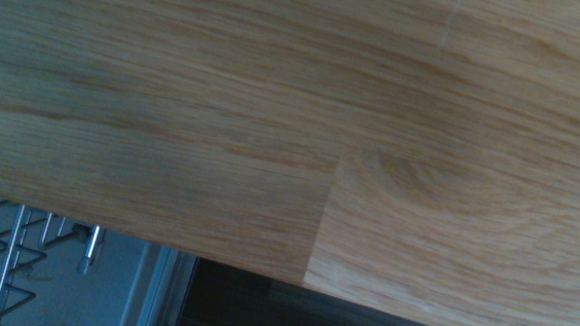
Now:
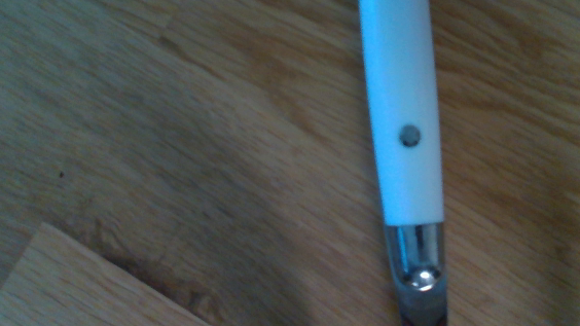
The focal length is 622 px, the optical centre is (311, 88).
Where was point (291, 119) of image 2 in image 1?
out of view
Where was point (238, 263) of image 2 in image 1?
out of view
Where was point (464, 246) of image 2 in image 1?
out of view
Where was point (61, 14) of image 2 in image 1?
out of view
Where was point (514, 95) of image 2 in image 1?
out of view
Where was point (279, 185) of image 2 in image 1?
out of view
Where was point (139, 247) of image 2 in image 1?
out of view
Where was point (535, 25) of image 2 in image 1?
out of view
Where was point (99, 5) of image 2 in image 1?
out of view
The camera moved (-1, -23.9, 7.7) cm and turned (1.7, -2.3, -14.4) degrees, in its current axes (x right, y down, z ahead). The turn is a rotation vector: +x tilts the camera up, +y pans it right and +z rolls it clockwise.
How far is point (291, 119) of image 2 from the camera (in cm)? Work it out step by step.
Match in image 1: out of view, so can't triangulate
Estimated depth ≈ 14.9 cm
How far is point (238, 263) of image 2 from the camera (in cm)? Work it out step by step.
Match in image 1: out of view, so can't triangulate
Estimated depth ≈ 14.6 cm
